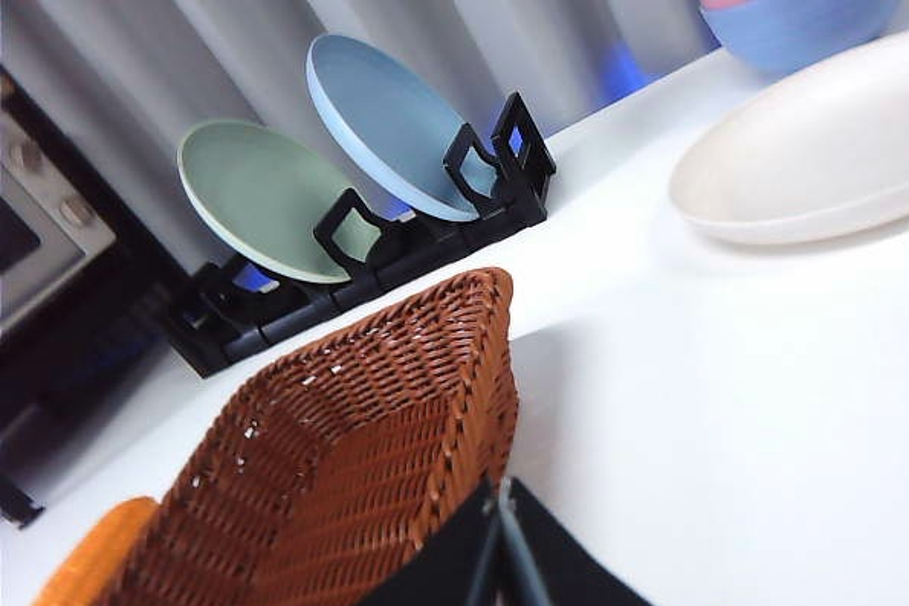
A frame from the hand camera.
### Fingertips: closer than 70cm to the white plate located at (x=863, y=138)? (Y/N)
Y

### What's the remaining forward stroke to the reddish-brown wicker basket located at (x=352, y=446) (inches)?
Approximately 10.3in.

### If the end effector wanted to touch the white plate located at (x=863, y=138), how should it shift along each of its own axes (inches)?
It's 8.1in to the right, 2.0in up and 12.2in forward in the gripper's frame.

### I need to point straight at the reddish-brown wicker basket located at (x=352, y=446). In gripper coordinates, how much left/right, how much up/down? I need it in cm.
Move 9.0cm to the left and 12.3cm down.

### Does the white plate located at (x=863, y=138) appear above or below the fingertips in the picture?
In the picture, the white plate located at (x=863, y=138) is above the fingertips.

